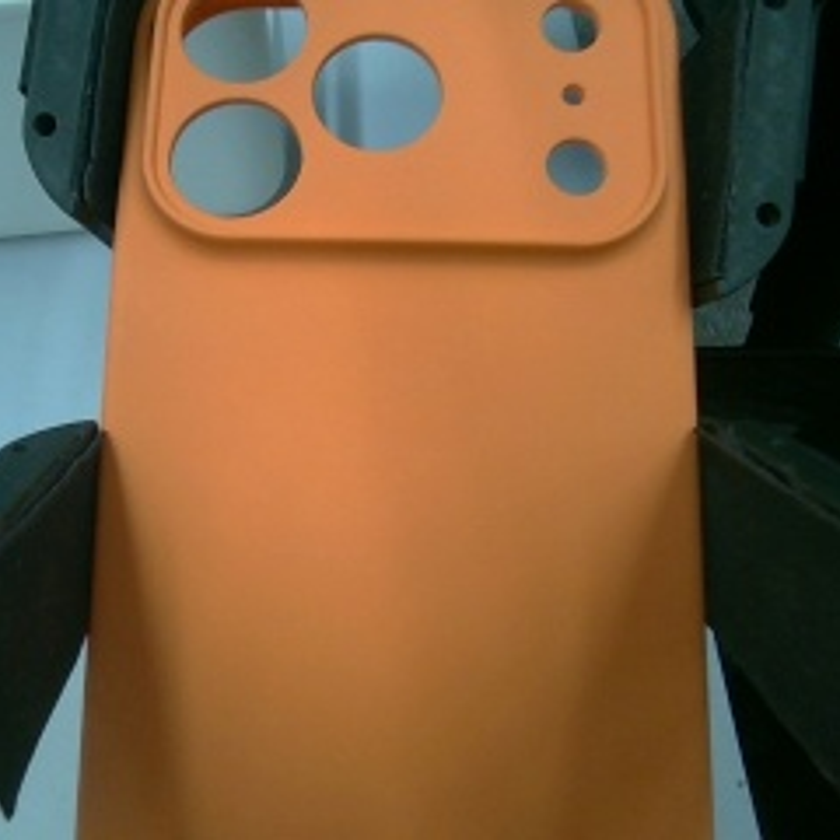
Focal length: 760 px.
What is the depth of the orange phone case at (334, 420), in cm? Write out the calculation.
Real size ≈ 6.8 cm
Endpoints: (106, 420), (694, 420)
Size in pixels = 694 − 106 = 588 px
Depth = focal length × real size / size in pixels = 760 × 6.8 / 588 = 8.8 cm
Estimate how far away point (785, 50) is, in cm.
8.6
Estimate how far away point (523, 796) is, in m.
0.079
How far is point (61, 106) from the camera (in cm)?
9.0
